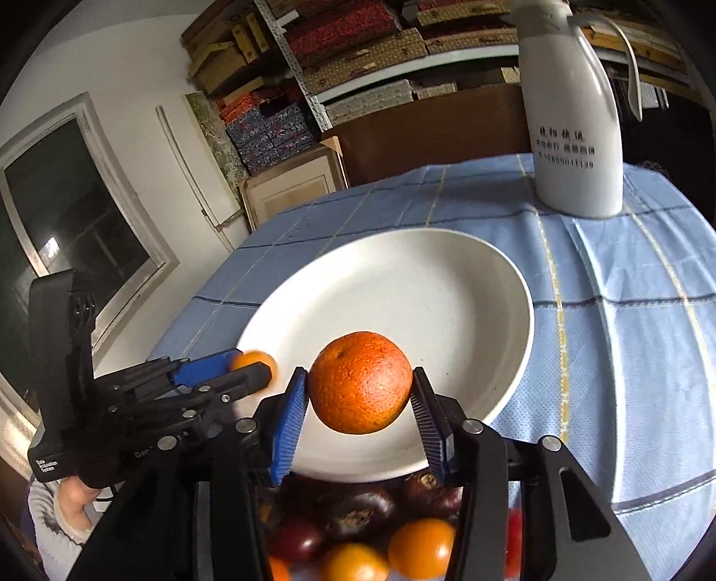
Query: Tell me the distance from the viewpoint to the spot at 283,369. (in inches) Round it. Number only.
Result: 10
Query: what depth is the spot at 486,431 at
(in inches) Round it. Number only.
Result: 3
Query: How far does the camera sit from the spot at 551,415 in inches? Round it. Number only.
Result: 5
